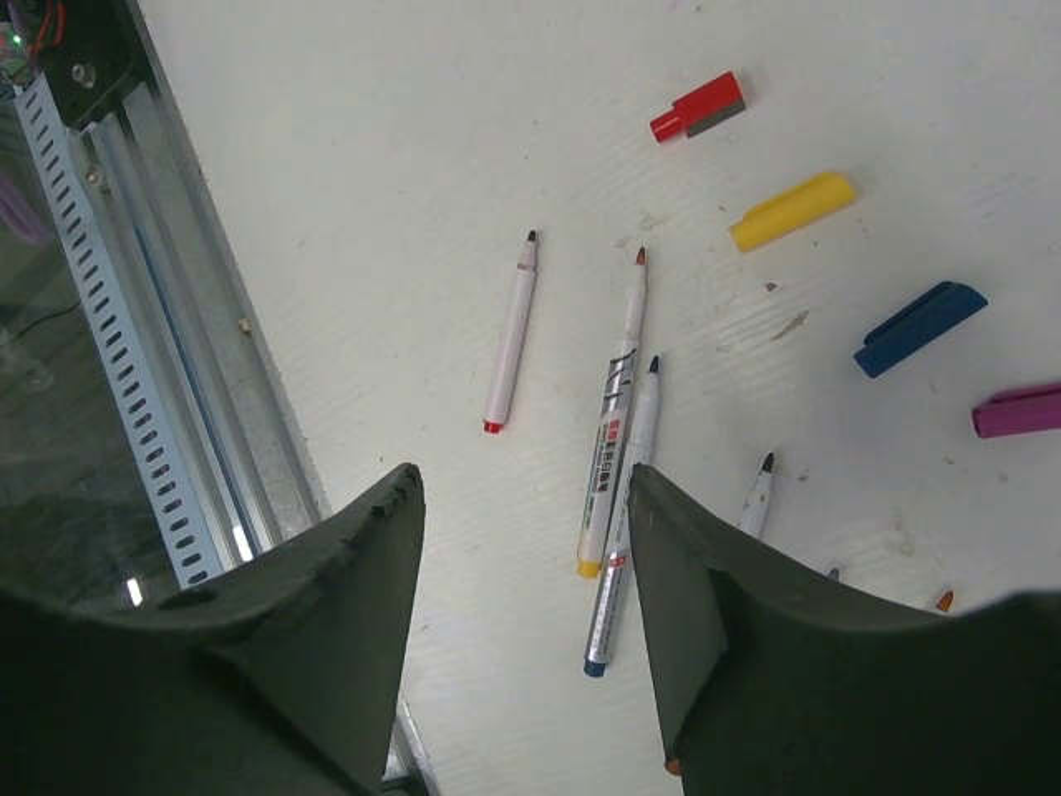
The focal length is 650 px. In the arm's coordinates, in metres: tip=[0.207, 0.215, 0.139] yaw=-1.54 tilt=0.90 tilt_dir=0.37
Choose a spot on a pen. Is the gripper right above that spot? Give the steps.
Pen: pixel (620, 368)
Going straight down, the gripper lands at: (643, 434)
Offset right in the picture ~ -0.009 m
Offset up in the picture ~ 0.026 m
Picture right, in the arm's axes = (cos(yaw), sin(yaw)) = (cos(-1.54), sin(-1.54)) = (0.031, -1.000)
Picture up, in the arm's axes = (-sin(yaw), cos(yaw)) = (1.000, 0.031)
Move = offset right * picture right + offset up * picture up = -0.009 * (0.031, -1.000) + 0.026 * (1.000, 0.031) = (0.026, 0.010) m
Goal = tip + move = (0.207, 0.215) + (0.026, 0.010) = (0.233, 0.225) m
Length of the move = sqrt(0.026**2 + 0.010**2) = 0.028 m
Lined up (within 0.02 m)? 0.028 >= 0.02, so no
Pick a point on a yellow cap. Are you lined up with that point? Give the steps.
Yellow cap: pixel (826, 191)
Going straight down, the gripper lands at: (643, 434)
Offset right in the picture ~ 0.065 m
Offset up in the picture ~ 0.088 m
Picture right, in the arm's axes = (cos(yaw), sin(yaw)) = (cos(-1.54), sin(-1.54)) = (0.031, -1.000)
Picture up, in the arm's axes = (-sin(yaw), cos(yaw)) = (1.000, 0.031)
Move = offset right * picture right + offset up * picture up = 0.065 * (0.031, -1.000) + 0.088 * (1.000, 0.031) = (0.090, -0.062) m
Goal = tip + move = (0.207, 0.215) + (0.090, -0.062) = (0.297, 0.153) m
Length of the move = sqrt(0.090**2 + (-0.062)**2) = 0.109 m
Lined up (within 0.02 m)? 0.109 >= 0.02, so no
